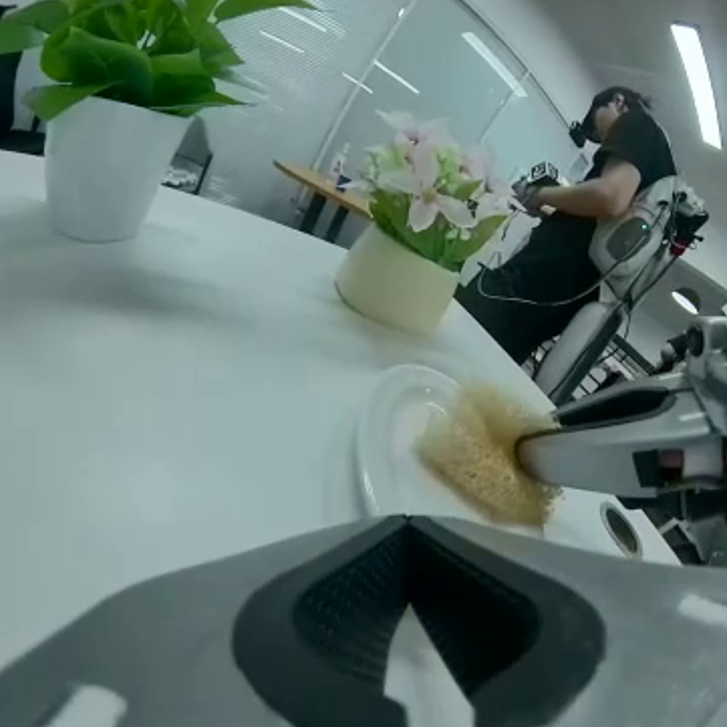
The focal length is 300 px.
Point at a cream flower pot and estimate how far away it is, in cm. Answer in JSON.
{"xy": [391, 284], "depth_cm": 27.7}
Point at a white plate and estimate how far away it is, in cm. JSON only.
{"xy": [409, 395], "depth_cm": 21.1}
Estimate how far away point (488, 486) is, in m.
0.159
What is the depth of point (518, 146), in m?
2.284
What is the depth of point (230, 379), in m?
0.143
